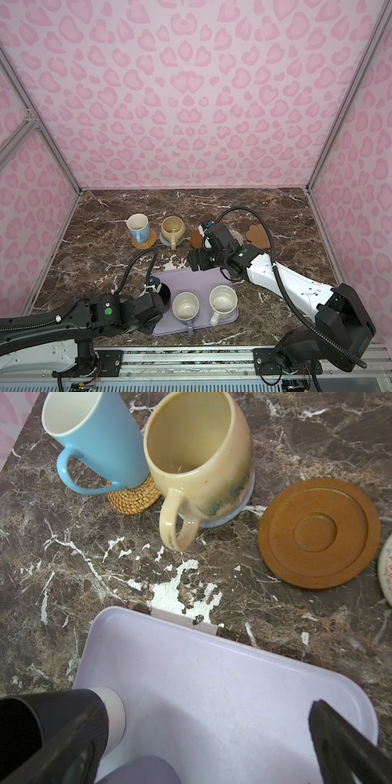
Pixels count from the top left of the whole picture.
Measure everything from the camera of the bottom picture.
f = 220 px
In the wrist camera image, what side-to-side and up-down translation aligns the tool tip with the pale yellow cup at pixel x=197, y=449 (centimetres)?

0.6 cm to the left and 10.5 cm up in the gripper's own frame.

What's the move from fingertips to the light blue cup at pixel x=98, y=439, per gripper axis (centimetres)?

Travel 11.0 cm to the left, 11.3 cm up and 21.1 cm forward.

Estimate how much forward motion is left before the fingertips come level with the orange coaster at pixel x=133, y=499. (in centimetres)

27.2 cm along the approach axis.

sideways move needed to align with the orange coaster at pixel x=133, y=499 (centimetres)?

About 10.1 cm to the left, I think.

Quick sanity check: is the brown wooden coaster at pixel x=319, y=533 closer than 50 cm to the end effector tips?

Yep.

